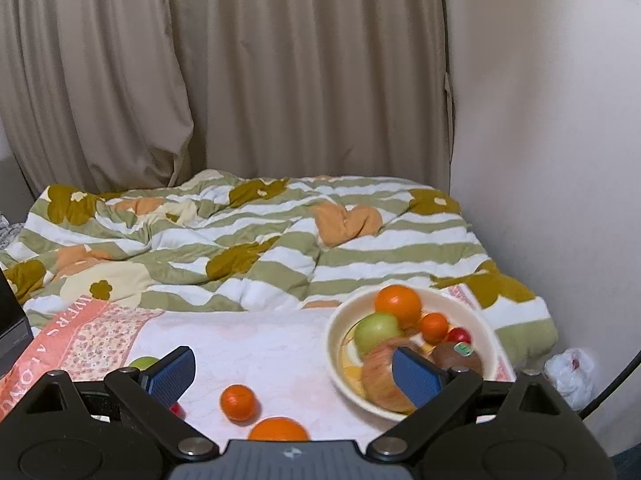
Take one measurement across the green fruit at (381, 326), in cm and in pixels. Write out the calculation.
Physical span ≈ 5.1 cm
Edges: (355, 342), (396, 318)
Span in the image = sqrt((396 - 355)^2 + (342 - 318)^2) = 48 px
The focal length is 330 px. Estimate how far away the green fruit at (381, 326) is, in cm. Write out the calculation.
Depth = focal length * physical span / span in the image = 330 * 5.1 / 48 = 35.1 cm
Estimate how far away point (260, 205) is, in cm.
114.6
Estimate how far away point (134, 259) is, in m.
0.904
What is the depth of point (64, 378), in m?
0.075
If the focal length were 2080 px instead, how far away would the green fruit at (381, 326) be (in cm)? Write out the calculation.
Depth = focal length * physical span / span in the image = 2080 * 5.1 / 48 = 221.0 cm
